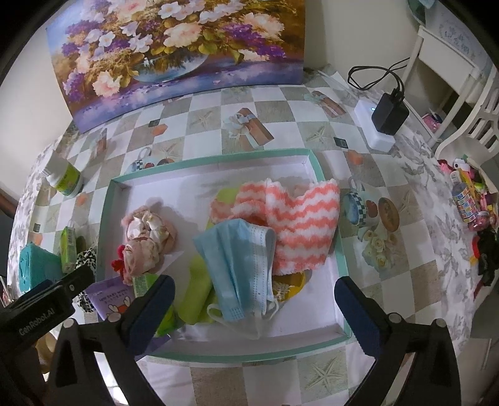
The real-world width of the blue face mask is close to 0.059 m.
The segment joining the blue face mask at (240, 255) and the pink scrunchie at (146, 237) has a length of 0.112 m.
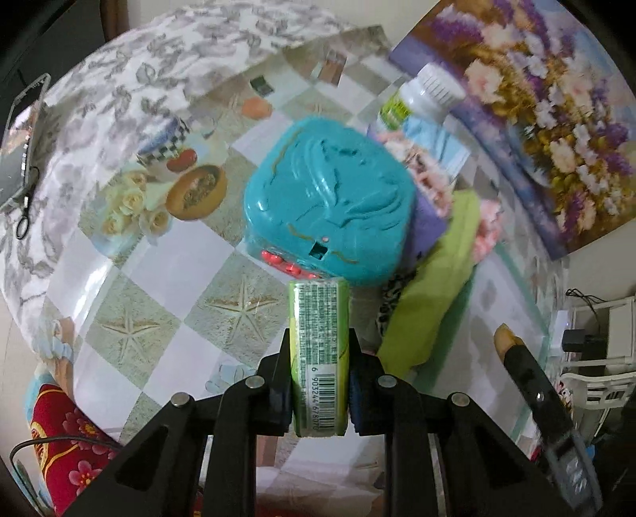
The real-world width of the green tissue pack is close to 0.022 m.
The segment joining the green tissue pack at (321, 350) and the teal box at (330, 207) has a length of 0.059 m.
